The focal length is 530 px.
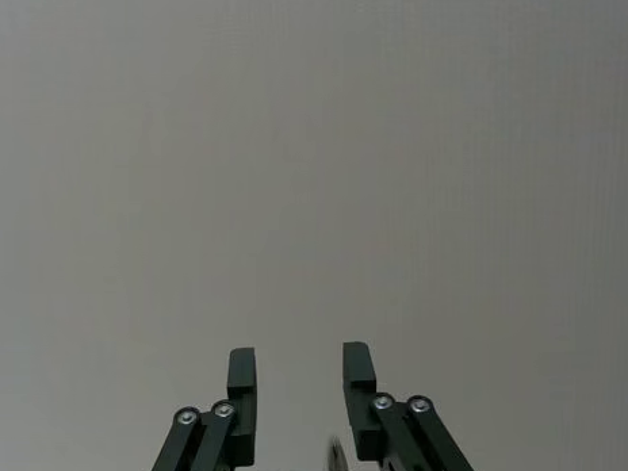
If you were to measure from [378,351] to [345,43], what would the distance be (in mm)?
149

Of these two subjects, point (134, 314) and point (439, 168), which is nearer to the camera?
point (439, 168)

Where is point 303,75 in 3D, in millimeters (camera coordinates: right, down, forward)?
(-5, -70, 230)

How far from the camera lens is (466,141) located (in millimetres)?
222

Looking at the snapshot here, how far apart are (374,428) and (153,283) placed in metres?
0.193

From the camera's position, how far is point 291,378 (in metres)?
0.295

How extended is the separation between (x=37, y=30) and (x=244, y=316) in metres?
0.182

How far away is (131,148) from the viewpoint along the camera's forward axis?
0.268 metres

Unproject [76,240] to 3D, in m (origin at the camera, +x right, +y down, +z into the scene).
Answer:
(-0.138, 0.003, 0.302)

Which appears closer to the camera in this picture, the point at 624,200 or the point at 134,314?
the point at 624,200

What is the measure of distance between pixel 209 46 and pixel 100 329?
7.38 inches

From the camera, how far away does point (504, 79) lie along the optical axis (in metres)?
0.209

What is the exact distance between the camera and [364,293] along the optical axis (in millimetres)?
262

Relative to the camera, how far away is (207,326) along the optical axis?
11.74 inches

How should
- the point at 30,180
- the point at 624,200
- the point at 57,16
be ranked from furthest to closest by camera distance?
the point at 30,180
the point at 57,16
the point at 624,200

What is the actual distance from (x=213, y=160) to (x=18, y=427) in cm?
27.4

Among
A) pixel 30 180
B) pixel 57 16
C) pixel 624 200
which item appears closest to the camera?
pixel 624 200

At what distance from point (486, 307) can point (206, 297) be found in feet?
0.471

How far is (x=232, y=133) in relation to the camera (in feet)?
0.818

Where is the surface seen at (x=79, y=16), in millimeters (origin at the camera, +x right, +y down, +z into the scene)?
(-114, -107, 248)

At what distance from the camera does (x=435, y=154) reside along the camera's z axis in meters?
0.227

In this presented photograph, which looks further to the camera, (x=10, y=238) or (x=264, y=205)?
(x=10, y=238)

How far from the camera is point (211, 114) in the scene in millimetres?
249
